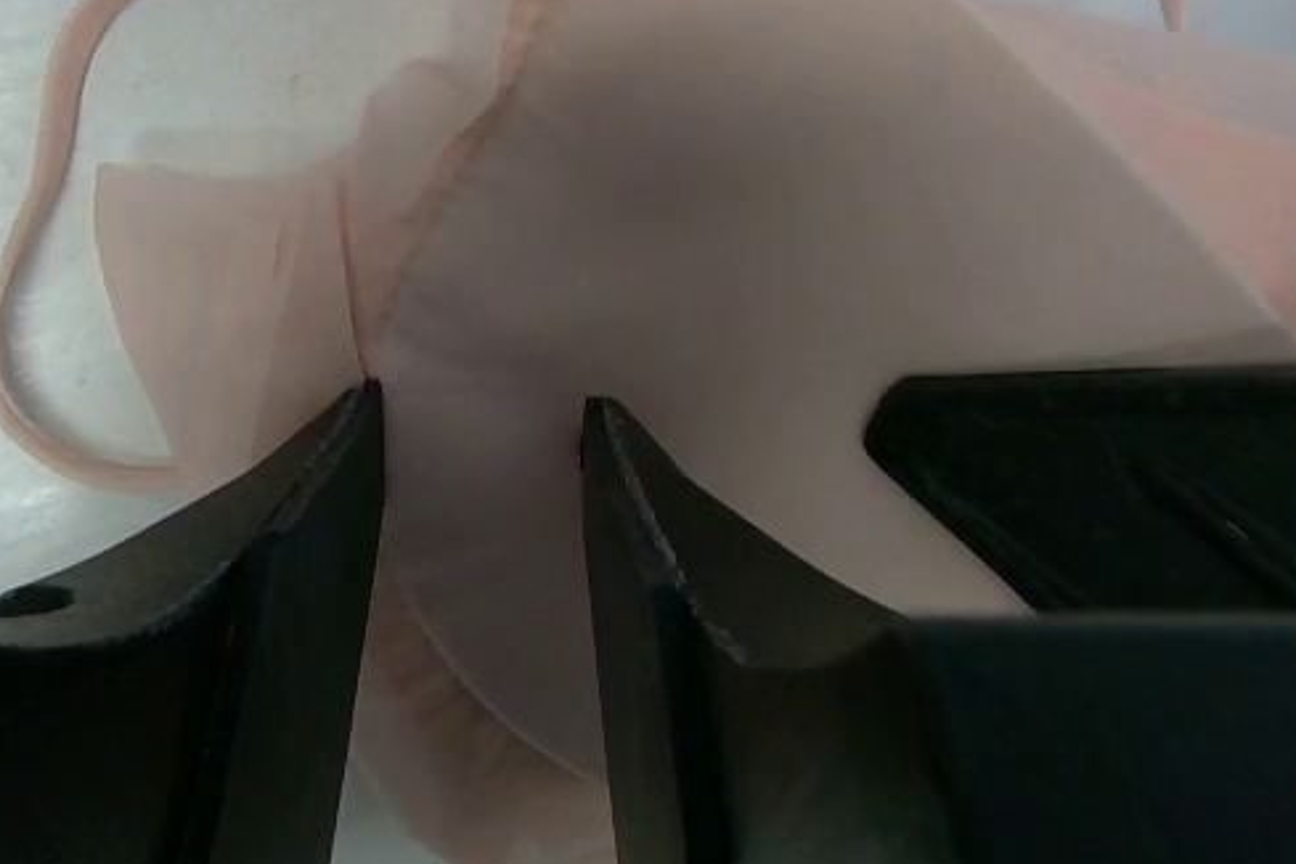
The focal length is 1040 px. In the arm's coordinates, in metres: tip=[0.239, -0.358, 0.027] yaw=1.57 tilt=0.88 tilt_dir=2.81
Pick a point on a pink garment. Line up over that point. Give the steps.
Pink garment: pixel (724, 173)
Going straight down, the gripper lands at: (458, 403)
Error right in the picture ~ 0.033 m
Error up in the picture ~ 0.035 m
Picture right, in the arm's axes = (cos(yaw), sin(yaw)) = (cos(1.57), sin(1.57)) = (0.001, 1.000)
Picture up, in the arm's axes = (-sin(yaw), cos(yaw)) = (-1.000, 0.001)
Move = error right * picture right + error up * picture up = 0.033 * (0.001, 1.000) + 0.035 * (-1.000, 0.001) = (-0.035, 0.033) m
Target = tip + move = (0.239, -0.358) + (-0.035, 0.033) = (0.204, -0.325) m
Length of the move = sqrt((-0.035)**2 + 0.033**2) = 0.048 m
Lined up before the move (within 0.02 m)? 0.048 >= 0.02, so no
